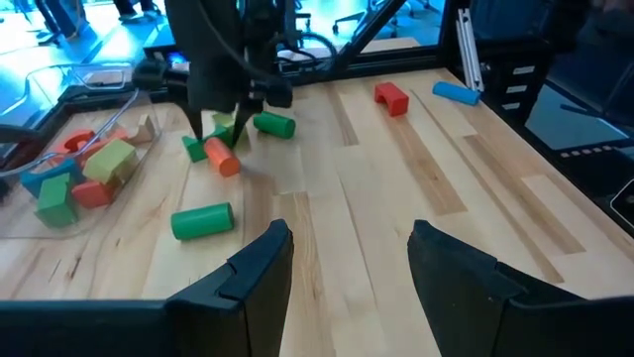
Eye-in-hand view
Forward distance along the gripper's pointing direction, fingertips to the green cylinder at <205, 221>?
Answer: 21.1 cm
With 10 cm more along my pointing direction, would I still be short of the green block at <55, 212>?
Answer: yes
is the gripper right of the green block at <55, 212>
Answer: yes
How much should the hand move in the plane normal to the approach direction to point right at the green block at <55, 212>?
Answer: left: 31.4 cm, down: 10.2 cm
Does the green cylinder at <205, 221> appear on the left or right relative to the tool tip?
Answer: left
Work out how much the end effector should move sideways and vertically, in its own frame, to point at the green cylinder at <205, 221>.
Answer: left: 13.4 cm, down: 10.2 cm
